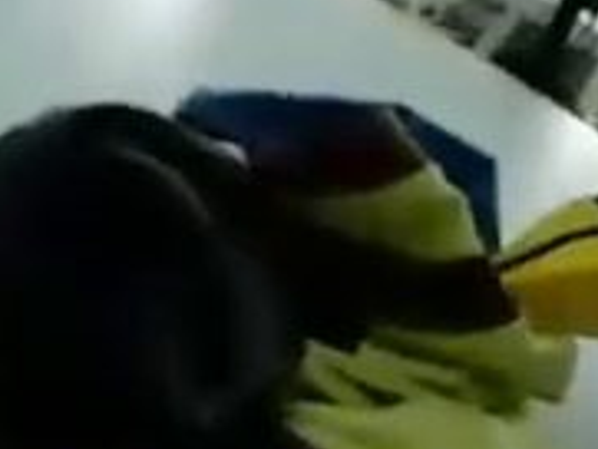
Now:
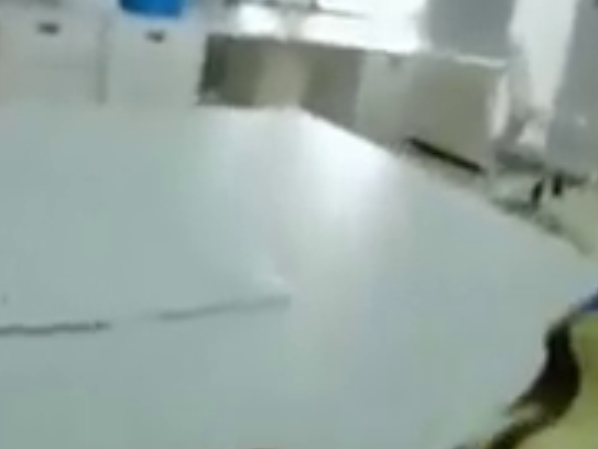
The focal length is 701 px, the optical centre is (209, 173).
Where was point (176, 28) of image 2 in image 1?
out of view
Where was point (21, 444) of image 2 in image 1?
out of view
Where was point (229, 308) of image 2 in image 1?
out of view
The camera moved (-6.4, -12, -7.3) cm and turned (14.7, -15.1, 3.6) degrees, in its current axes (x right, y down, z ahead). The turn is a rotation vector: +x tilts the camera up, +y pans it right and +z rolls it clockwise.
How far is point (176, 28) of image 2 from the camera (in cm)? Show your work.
In image 1: out of view, so can't triangulate
Depth by eye ~ 255.5 cm
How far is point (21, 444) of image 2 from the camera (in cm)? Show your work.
In image 1: out of view, so can't triangulate
Depth by eye ~ 35.5 cm
